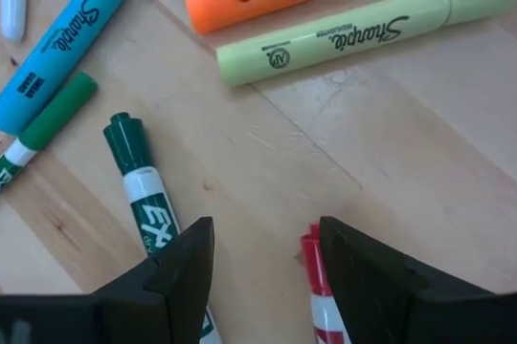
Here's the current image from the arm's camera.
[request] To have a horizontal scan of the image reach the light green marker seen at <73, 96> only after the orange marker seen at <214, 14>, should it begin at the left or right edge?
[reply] right
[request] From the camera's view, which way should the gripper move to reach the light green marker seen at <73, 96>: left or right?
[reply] left
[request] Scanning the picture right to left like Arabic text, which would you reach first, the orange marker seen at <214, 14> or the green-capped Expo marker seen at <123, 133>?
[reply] the orange marker
